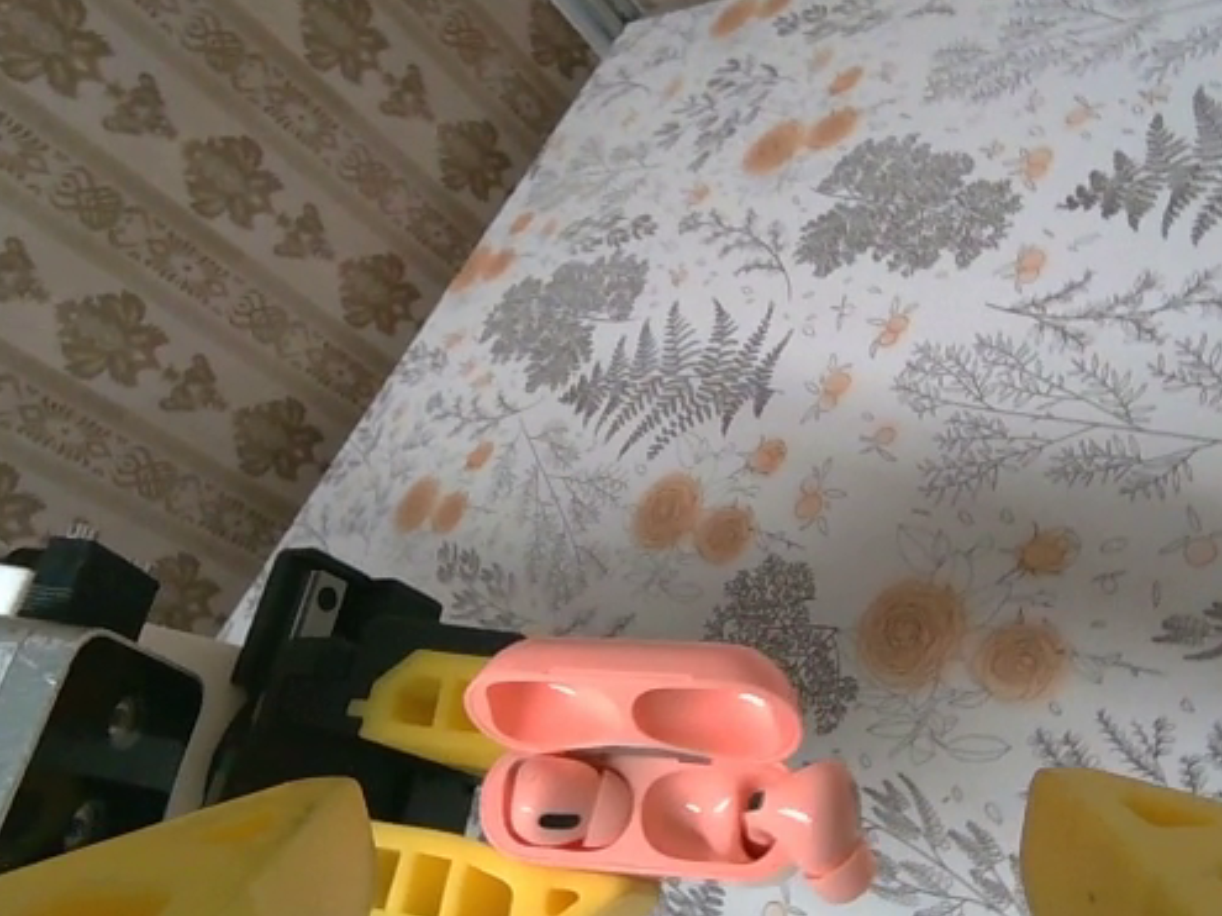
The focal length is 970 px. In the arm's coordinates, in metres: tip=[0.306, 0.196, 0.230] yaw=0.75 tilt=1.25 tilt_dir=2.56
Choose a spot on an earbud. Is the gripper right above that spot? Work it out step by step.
Earbud: at (803, 816)
Where the gripper would land: below the picture
Error right in the picture ≈ -0.020 m
Error up in the picture ≈ 0.023 m
Picture right, in the arm's axes = (cos(yaw), sin(yaw)) = (cos(0.75), sin(0.75)) = (0.732, 0.682)
Picture up, in the arm's axes = (-sin(yaw), cos(yaw)) = (-0.682, 0.732)
Move = error right · picture right + error up · picture up = -0.020 · (0.732, 0.682) + 0.023 · (-0.682, 0.732) = (-0.030, 0.003) m
Target = tip + move = (0.306, 0.196) + (-0.030, 0.003) = (0.276, 0.199) m
Distance to move = √((-0.030)² + 0.003²) = 0.030 m
Lined up (within 0.02 m)? 0.030 ≥ 0.02, so no
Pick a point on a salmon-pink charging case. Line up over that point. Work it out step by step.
Salmon-pink charging case: at (687, 729)
Where the gripper would land: below the picture
Error right in the picture ≈ -0.039 m
Error up in the picture ≈ 0.042 m
Picture right, in the arm's axes = (cos(yaw), sin(yaw)) = (cos(0.75), sin(0.75)) = (0.732, 0.682)
Picture up, in the arm's axes = (-sin(yaw), cos(yaw)) = (-0.682, 0.732)
Move = error right · picture right + error up · picture up = -0.039 · (0.732, 0.682) + 0.042 · (-0.682, 0.732) = (-0.057, 0.004) m
Target = tip + move = (0.306, 0.196) + (-0.057, 0.004) = (0.249, 0.200) m
Distance to move = √((-0.057)² + 0.004²) = 0.057 m
Lined up to begin with (within 0.02 m)? 0.057 ≥ 0.02, so no
